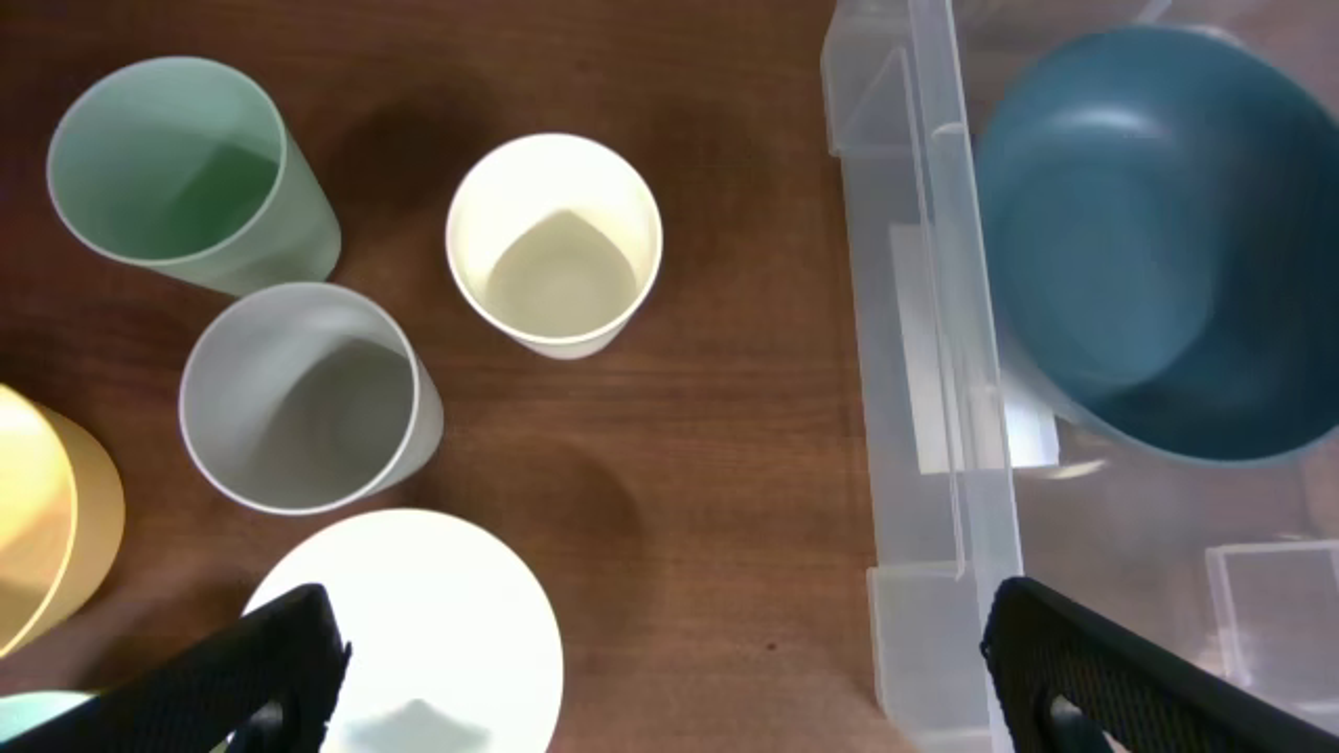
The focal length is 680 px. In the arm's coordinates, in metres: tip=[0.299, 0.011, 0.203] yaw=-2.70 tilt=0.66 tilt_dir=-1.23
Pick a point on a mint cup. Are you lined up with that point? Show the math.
Mint cup: pixel (189, 197)
Where the gripper would land if lowered straight down: (628, 549)
Error right in the image ≈ -0.192 m
Error up in the image ≈ 0.145 m
Image right, in the arm's axes = (cos(yaw), sin(yaw)) = (cos(-2.70), sin(-2.70)) = (-0.904, -0.427)
Image up, in the arm's axes = (-sin(yaw), cos(yaw)) = (0.427, -0.904)
Move = error right × image right + error up × image up = -0.192 × (-0.904, -0.427) + 0.145 × (0.427, -0.904) = (0.235, -0.049) m
Goal = tip + move = (0.299, 0.011) + (0.235, -0.049) = (0.534, -0.038) m
Distance to move = √(0.235² + (-0.049)²) = 0.240 m
Lined up (within 0.02 m)? 0.240 ≥ 0.02, so no
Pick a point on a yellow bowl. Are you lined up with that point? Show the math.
Yellow bowl: pixel (80, 536)
Where the gripper would land if lowered straight down: (628, 549)
Error right in the image ≈ -0.200 m
Error up in the image ≈ 0.004 m
Image right, in the arm's axes = (cos(yaw), sin(yaw)) = (cos(-2.70), sin(-2.70)) = (-0.904, -0.427)
Image up, in the arm's axes = (-sin(yaw), cos(yaw)) = (0.427, -0.904)
Move = error right × image right + error up × image up = -0.200 × (-0.904, -0.427) + 0.004 × (0.427, -0.904) = (0.183, 0.082) m
Goal = tip + move = (0.299, 0.011) + (0.183, 0.082) = (0.482, 0.093) m
Distance to move = √(0.183² + 0.082²) = 0.201 m
Lined up (within 0.02 m)? 0.201 ≥ 0.02, so no
